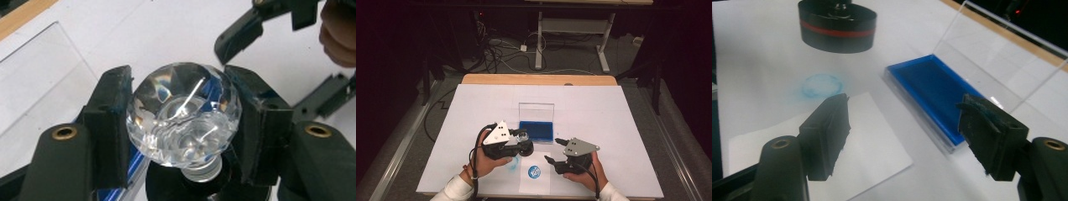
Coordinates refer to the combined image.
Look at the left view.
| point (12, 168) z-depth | 25.0 cm |
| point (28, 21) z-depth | 45.9 cm |
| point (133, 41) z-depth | 38.3 cm |
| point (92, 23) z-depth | 42.1 cm |
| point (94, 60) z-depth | 35.8 cm |
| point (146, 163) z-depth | 24.1 cm |
